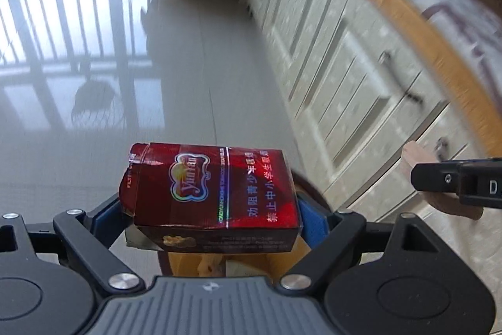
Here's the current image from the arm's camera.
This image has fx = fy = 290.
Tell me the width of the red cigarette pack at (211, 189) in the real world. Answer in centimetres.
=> 5.2
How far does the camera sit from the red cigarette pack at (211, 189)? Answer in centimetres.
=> 12.6
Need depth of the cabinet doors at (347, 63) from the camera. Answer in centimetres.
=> 50.3
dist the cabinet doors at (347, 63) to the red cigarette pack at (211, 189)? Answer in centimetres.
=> 48.4
